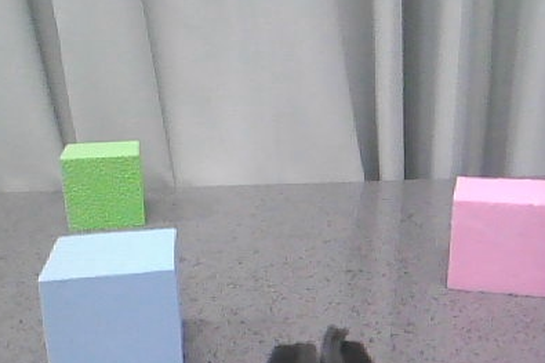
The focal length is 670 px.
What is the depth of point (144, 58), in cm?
64.5
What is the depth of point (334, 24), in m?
0.660
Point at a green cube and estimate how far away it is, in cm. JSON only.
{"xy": [102, 181], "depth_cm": 54.9}
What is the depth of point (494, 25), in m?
0.715
